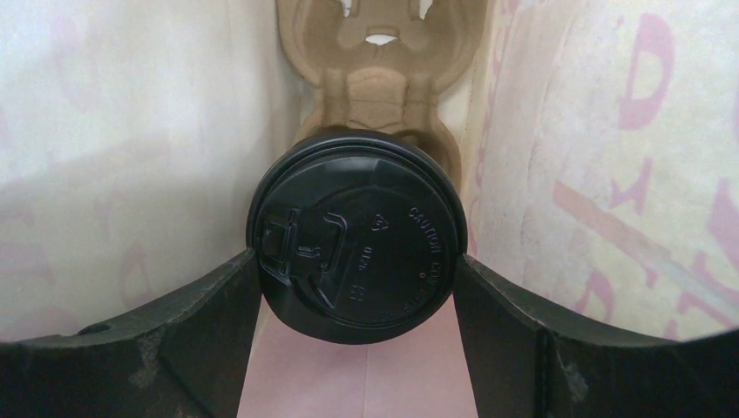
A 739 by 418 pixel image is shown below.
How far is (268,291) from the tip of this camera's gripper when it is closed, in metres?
0.04

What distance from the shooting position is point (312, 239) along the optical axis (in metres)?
0.14

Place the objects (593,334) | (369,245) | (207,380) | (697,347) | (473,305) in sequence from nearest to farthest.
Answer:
(697,347), (593,334), (207,380), (473,305), (369,245)

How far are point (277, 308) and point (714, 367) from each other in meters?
0.13

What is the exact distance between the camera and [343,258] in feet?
0.46

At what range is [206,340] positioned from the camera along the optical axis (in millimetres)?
94

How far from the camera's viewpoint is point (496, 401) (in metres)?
0.10

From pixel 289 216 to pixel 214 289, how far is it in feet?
0.14

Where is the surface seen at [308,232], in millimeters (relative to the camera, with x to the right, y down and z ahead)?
(-21, 7, 137)

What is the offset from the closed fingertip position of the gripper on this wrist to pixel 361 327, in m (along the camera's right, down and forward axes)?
(0.002, 0.027, 0.000)

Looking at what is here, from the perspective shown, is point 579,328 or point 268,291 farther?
point 268,291

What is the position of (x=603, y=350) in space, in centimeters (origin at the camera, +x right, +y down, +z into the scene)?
(3.5, 2.0, 5.5)

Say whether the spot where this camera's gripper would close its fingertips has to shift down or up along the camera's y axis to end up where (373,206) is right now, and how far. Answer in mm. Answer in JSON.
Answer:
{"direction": "up", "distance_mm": 20}

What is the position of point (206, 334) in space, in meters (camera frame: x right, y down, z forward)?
(-0.040, 0.030, 0.094)

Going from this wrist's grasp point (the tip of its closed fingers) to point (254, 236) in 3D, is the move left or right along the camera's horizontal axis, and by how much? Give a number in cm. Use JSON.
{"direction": "left", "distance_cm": 3.7}

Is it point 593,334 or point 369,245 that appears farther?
point 369,245

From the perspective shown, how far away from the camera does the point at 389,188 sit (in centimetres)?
13.3

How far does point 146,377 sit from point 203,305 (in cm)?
2.5

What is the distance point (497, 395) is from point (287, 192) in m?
0.09

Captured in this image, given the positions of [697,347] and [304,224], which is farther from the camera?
[304,224]

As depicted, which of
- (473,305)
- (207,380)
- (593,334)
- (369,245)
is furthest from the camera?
(369,245)

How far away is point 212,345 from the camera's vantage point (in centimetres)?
9.8

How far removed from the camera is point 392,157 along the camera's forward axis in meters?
0.13

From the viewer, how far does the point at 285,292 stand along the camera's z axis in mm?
142

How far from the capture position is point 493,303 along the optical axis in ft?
0.33

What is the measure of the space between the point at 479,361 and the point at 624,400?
0.198ft

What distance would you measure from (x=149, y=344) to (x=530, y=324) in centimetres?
7.6
